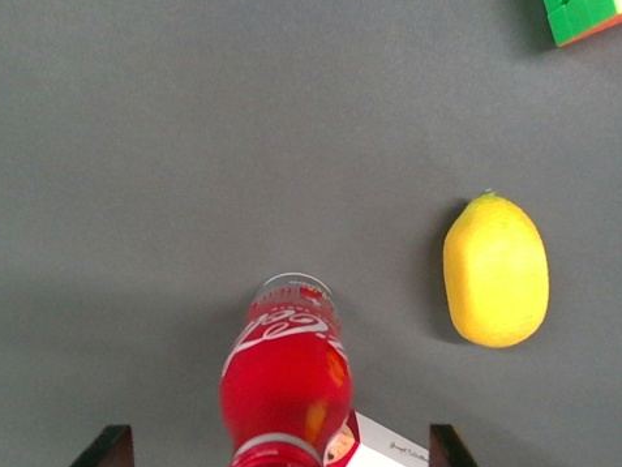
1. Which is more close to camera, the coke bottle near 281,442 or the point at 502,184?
coke bottle near 281,442
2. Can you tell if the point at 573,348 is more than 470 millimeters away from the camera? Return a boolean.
false
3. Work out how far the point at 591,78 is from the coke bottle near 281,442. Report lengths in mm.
271
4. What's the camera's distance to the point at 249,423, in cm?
15.5
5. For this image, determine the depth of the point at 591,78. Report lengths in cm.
29.0
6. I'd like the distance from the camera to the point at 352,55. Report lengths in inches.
11.2
